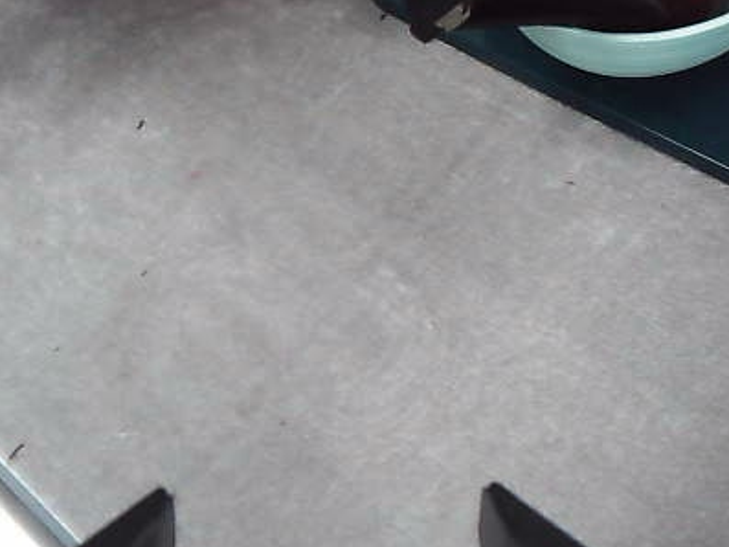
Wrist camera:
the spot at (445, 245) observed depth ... 0.327 metres
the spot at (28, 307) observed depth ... 0.365 metres
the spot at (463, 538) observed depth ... 0.283 metres
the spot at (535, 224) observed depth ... 0.321 metres
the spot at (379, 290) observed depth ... 0.326 metres
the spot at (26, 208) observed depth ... 0.386 metres
